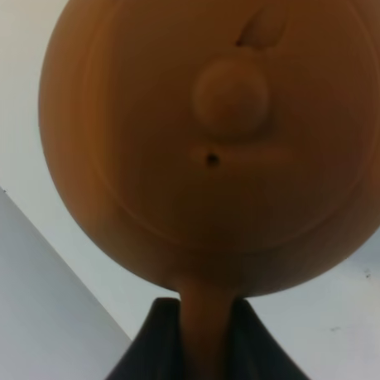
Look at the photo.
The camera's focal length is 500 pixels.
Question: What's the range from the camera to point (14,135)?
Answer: 0.28 m

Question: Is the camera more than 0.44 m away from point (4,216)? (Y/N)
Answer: N

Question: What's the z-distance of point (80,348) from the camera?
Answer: 0.36 m

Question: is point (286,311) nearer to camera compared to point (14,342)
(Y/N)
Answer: Y

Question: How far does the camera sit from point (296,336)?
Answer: 0.27 m

